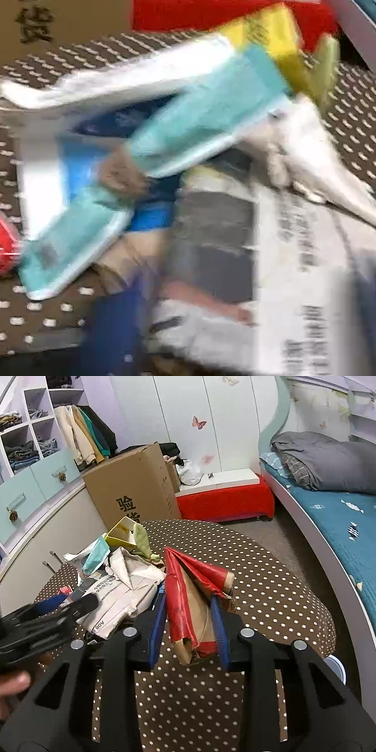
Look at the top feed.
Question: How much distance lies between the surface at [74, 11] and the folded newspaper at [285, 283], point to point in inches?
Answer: 36.0 inches

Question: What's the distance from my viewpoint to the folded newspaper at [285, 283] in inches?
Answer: 4.6 inches

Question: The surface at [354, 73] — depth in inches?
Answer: 12.1 inches

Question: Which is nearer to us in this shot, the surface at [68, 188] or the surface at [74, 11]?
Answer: the surface at [68, 188]

